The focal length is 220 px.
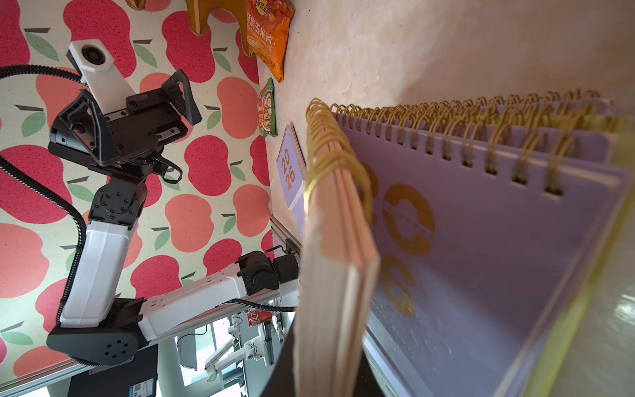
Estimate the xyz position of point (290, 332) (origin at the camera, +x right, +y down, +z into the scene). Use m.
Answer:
(-0.010, 0.044, 0.075)

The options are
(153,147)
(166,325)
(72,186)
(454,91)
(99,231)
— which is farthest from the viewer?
(72,186)

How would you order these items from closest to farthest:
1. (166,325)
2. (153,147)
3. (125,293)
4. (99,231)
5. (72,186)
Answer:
(153,147)
(99,231)
(166,325)
(72,186)
(125,293)

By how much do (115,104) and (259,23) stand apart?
29.2 centimetres

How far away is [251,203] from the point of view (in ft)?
2.748

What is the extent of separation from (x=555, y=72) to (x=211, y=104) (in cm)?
80.0

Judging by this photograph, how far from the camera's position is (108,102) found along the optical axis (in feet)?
0.944

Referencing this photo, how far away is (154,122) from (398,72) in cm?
32.4

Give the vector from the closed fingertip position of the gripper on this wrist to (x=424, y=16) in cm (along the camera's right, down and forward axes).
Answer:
(8.9, -18.9, 9.3)

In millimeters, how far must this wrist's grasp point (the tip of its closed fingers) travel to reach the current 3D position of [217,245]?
812

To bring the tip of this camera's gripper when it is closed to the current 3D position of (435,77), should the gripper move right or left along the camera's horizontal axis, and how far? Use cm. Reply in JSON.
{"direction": "right", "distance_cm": 9.7}

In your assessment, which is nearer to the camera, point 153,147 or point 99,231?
point 153,147

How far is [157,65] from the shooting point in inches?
25.65

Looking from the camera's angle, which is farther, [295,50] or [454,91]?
[295,50]

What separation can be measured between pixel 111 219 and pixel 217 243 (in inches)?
18.51

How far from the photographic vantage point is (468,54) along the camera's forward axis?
0.531 ft

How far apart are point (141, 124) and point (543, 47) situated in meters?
0.408

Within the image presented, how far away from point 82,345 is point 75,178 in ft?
1.517

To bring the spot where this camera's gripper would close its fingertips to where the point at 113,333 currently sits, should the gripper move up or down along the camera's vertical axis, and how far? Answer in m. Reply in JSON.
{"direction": "down", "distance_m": 0.167}

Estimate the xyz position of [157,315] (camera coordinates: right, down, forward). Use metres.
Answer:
(-0.295, 0.210, 0.406)

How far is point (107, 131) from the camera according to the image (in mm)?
245

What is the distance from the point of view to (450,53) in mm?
173

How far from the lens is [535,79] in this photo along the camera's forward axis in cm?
13.2

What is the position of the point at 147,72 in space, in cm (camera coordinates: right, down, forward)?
(-49.8, -32.3, 64.3)

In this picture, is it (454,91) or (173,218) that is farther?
(173,218)

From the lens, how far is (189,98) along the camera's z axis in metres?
0.304

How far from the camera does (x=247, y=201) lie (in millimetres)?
830
